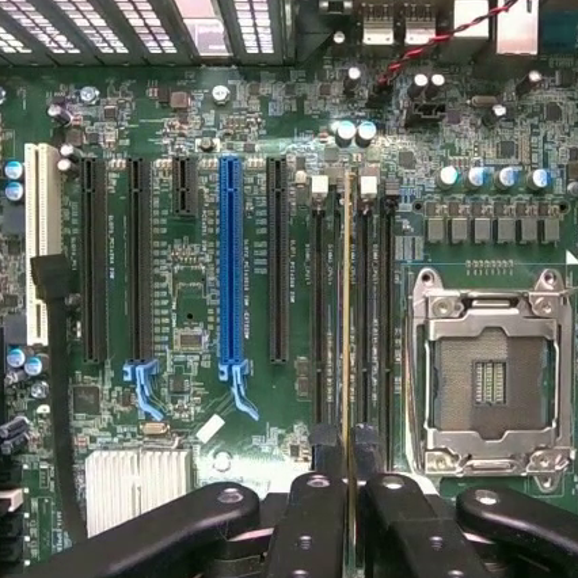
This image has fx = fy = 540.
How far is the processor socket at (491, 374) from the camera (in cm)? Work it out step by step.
Actual size ≈ 8.2 cm
Edge pixels: (491, 291), (491, 474)
Size in the image = 474 − 291 = 183 px
Distance = focal length × actual size ÷ size in the image = 540 × 8.2 ÷ 183 = 24.2 cm
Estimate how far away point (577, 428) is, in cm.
24.3
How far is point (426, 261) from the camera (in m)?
0.24
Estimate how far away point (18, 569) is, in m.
0.24
